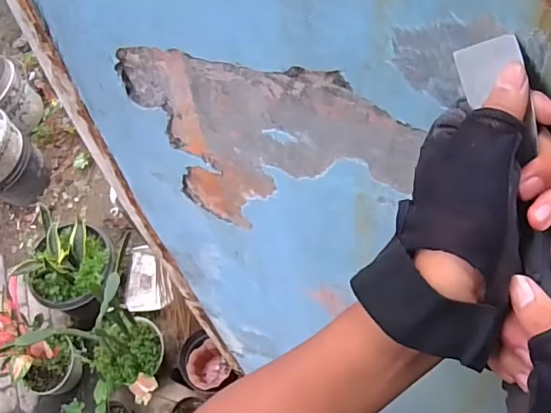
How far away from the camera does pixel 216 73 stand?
0.417m

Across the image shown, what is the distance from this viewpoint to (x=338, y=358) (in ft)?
0.926

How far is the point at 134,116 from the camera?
0.512 metres

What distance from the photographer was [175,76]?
44.5 centimetres

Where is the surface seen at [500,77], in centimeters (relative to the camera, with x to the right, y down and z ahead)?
(11.5, -7.3, 25.6)

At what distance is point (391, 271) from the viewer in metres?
0.262

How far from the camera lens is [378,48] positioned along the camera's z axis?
31.4 cm

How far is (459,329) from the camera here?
252mm

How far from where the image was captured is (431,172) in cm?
26.3

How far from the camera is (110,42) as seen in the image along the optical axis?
1.417 feet
